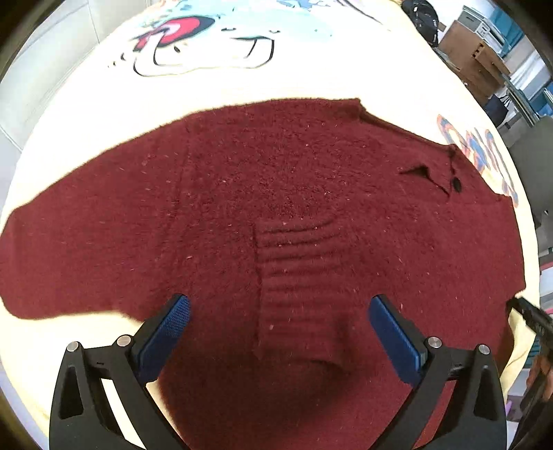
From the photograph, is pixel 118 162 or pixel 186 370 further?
pixel 118 162

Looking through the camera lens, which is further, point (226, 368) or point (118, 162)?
point (118, 162)

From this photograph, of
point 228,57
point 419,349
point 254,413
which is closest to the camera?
point 419,349

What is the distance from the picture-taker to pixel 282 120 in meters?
0.16

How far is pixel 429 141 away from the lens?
191mm

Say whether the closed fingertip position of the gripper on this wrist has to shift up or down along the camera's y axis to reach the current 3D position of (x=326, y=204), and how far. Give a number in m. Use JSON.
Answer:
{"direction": "up", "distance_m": 0.056}

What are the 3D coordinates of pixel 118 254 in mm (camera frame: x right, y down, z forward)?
(-117, 15, 124)

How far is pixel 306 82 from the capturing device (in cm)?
20.1

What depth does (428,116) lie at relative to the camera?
0.23 metres

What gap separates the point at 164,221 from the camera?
5.22 inches

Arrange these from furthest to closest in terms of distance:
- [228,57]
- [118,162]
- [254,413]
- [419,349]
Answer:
[228,57] > [118,162] > [254,413] > [419,349]

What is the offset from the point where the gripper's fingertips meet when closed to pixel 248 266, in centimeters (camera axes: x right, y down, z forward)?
(-1.8, -1.4, 0.2)

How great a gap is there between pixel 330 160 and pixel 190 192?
0.11 m

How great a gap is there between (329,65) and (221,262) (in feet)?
0.95

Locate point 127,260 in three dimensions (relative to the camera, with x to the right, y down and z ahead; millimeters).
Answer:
(-108, 19, 124)

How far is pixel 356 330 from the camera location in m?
0.13

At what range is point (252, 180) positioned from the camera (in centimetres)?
14.6

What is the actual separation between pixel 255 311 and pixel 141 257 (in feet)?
0.28

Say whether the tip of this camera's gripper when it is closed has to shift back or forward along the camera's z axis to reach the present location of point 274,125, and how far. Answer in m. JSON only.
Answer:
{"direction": "forward", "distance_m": 0.027}

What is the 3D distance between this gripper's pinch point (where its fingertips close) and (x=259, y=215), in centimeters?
5.0

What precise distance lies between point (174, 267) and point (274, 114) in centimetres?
14.2

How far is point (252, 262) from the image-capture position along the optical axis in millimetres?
133

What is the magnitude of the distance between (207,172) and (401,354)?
0.522 ft

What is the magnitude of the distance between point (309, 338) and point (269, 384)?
0.04 metres

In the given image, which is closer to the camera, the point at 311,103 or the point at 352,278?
the point at 352,278

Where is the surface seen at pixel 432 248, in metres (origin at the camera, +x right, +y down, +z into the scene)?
(0.136, 0.013, 0.152)

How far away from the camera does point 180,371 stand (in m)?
0.11
